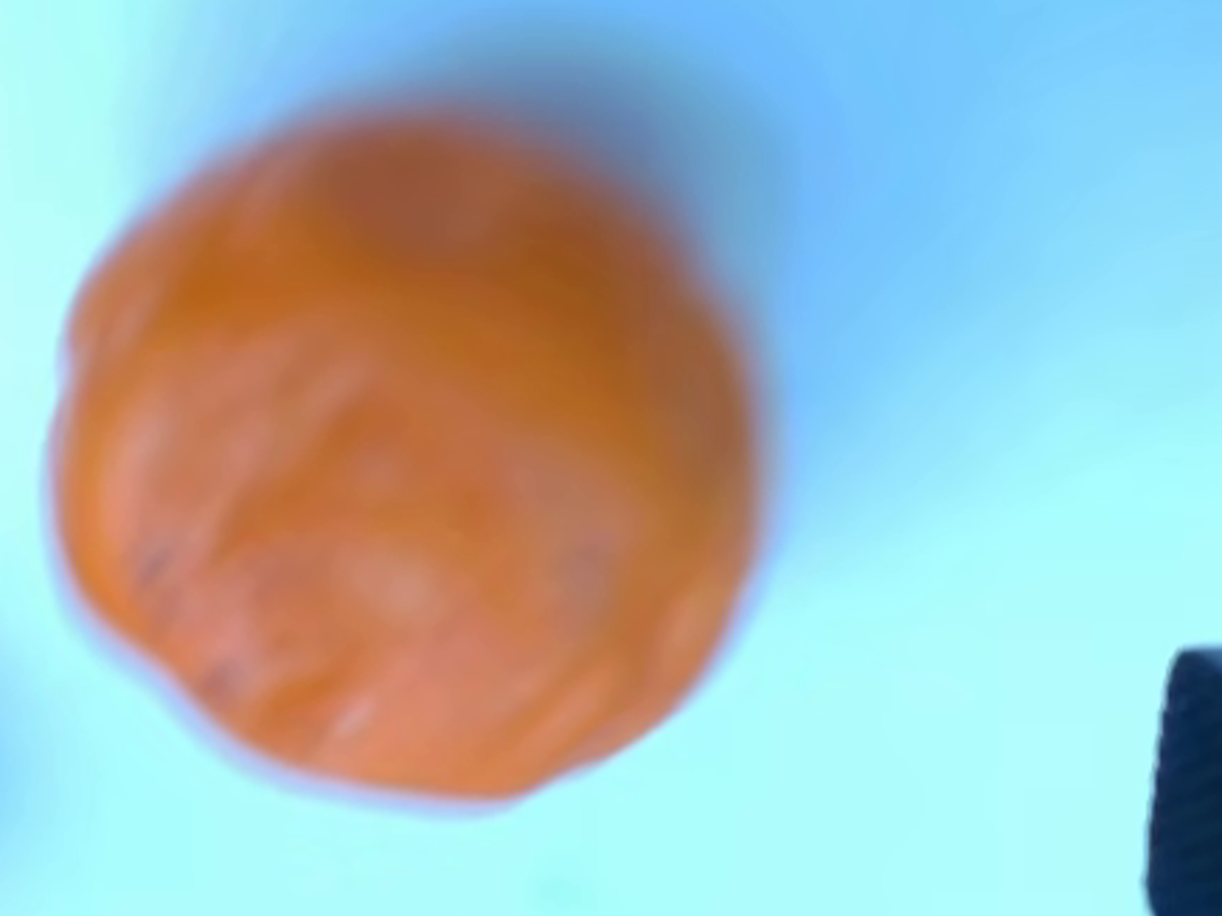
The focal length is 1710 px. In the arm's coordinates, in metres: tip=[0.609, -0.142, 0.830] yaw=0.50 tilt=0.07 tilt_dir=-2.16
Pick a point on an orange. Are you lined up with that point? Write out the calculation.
Orange: at (408, 518)
Where the gripper would land: (511, 346)
Gap right in the image: about -0.010 m
Gap up in the image: about -0.017 m
Image right, in the arm's axes = (cos(yaw), sin(yaw)) = (cos(0.50), sin(0.50)) = (0.878, 0.479)
Image up, in the arm's axes = (-sin(yaw), cos(yaw)) = (-0.479, 0.878)
Move = gap right * image right + gap up * image up = -0.010 * (0.878, 0.479) + (-0.017) * (-0.479, 0.878) = (-0.001, -0.020) m
Goal = tip + move = (0.609, -0.142) + (-0.001, -0.020) = (0.608, -0.162) m
Length of the move = sqrt((-0.001)^2 + (-0.020)^2) = 0.02002 m
Lined up (within 0.02 m)? 0.02002 >= 0.02, so no
